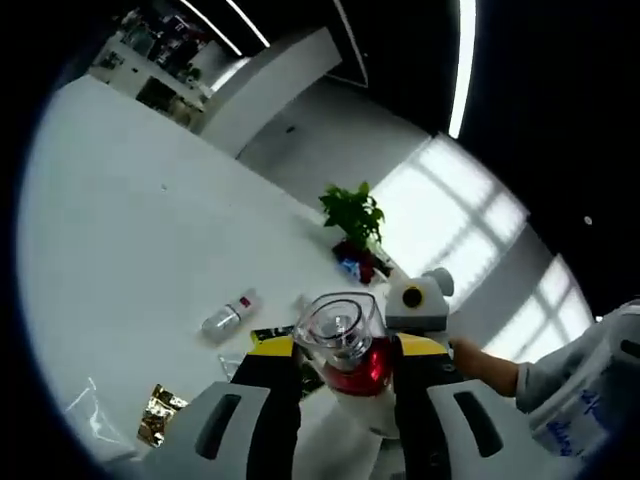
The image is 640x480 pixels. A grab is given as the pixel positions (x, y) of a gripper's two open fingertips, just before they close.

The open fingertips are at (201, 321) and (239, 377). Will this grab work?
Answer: No

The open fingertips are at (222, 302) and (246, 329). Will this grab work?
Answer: Yes

